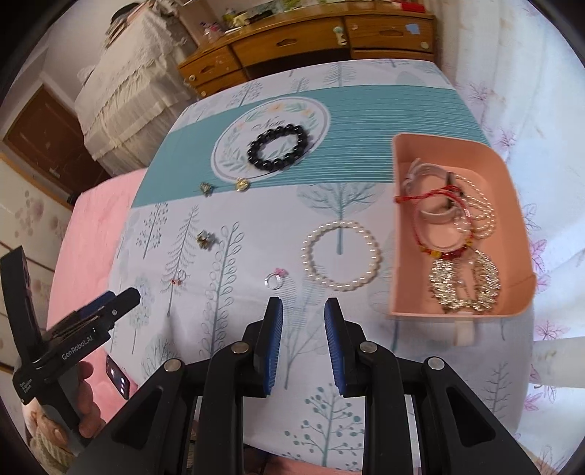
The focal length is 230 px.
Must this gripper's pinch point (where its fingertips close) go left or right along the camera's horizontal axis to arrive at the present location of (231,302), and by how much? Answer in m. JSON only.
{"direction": "left", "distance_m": 0.077}

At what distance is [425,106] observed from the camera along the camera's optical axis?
251 mm

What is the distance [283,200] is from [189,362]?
225mm

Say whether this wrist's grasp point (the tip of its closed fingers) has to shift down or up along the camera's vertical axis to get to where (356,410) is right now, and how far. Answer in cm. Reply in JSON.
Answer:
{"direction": "down", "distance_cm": 10.4}

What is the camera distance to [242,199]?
0.276 metres

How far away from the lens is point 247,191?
27.9cm

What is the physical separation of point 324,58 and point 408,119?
2.460 feet

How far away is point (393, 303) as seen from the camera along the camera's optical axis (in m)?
0.137

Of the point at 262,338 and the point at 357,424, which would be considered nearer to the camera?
the point at 262,338

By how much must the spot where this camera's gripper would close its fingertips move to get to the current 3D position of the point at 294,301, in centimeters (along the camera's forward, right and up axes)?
(8.0, -0.8, -1.2)

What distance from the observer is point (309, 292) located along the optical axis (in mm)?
209

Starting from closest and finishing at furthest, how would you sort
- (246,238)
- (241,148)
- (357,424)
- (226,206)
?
(357,424), (246,238), (226,206), (241,148)

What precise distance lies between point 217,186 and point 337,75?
12.54 inches

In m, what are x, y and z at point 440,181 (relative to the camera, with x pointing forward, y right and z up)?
(0.204, 0.152, 0.077)

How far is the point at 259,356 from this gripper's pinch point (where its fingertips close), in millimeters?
57

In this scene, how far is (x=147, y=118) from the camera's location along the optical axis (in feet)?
3.102

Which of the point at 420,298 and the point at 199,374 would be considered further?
the point at 420,298

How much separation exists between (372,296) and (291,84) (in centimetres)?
42.5

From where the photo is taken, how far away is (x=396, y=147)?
0.639 feet

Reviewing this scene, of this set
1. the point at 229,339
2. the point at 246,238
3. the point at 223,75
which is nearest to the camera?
the point at 229,339

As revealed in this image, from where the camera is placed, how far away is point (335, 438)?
149 millimetres

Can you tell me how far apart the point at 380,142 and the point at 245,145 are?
0.204 m

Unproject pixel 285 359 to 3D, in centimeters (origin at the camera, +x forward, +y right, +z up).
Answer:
(19.1, -1.5, -10.2)

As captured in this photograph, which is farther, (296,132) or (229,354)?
(296,132)

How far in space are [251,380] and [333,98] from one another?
388 millimetres

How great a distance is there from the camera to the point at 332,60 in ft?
2.229

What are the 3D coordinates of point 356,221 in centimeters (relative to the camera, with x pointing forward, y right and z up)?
(22.0, 5.5, 3.0)
